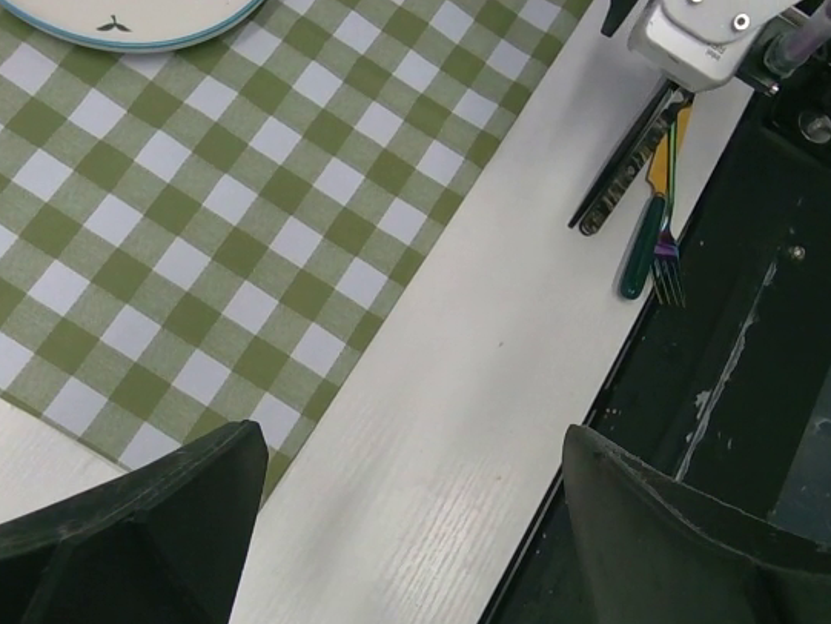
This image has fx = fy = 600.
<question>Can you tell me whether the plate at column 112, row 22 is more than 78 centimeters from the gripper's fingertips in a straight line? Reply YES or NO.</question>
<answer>NO</answer>
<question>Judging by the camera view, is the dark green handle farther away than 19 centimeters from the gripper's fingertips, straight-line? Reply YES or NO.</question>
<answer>YES</answer>
